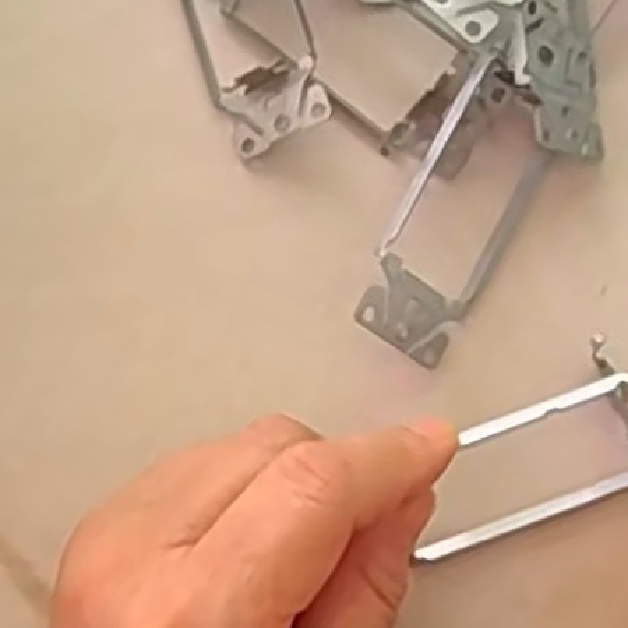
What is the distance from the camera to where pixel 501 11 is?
0.298m

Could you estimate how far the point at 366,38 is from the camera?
33.1cm

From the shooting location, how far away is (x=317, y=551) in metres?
0.244

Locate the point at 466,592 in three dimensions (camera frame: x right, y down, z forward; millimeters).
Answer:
(41, 74, 306)

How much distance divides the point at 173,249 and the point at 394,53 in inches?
3.55

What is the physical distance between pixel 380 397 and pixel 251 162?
0.078 metres

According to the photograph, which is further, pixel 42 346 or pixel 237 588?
pixel 42 346

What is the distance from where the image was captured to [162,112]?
32.9cm

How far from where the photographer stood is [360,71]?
1.074ft

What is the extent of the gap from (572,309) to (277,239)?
0.286 feet

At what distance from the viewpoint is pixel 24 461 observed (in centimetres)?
31.5

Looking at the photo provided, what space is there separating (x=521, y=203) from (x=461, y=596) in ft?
0.364

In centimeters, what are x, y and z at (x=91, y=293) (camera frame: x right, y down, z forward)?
(-6.5, -0.6, 32.2)

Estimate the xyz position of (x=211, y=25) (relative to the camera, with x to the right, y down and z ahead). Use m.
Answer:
(-0.032, -0.089, 0.331)

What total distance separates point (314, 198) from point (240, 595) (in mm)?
127

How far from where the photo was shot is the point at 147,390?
0.316 m

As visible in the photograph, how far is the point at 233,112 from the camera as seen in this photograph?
32.4 centimetres

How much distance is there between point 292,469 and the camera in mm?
250

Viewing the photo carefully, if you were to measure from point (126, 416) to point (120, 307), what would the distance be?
31 mm
